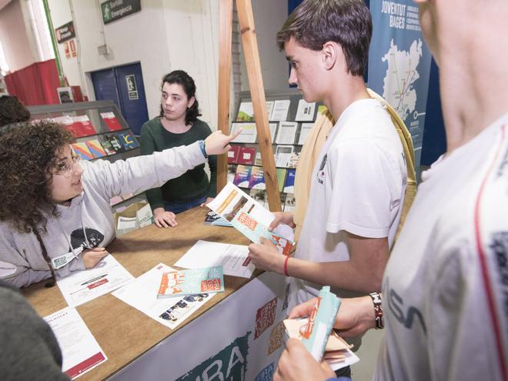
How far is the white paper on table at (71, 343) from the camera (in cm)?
101.0
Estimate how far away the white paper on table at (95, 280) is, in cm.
134.9
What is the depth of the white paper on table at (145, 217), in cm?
241.2
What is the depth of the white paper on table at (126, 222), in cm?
247.7
